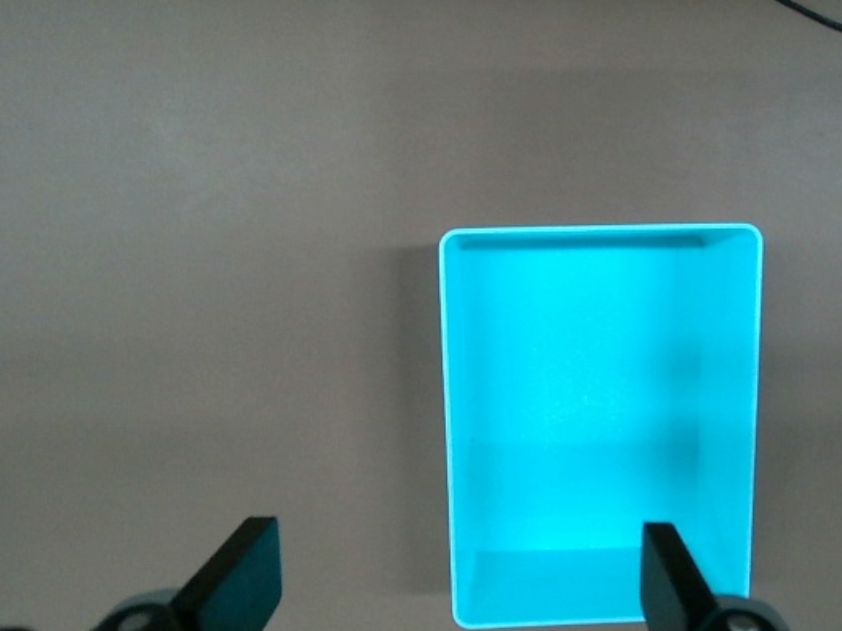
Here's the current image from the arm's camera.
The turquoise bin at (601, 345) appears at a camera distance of twenty-two inches.
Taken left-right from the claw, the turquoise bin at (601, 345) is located four inches to the right.
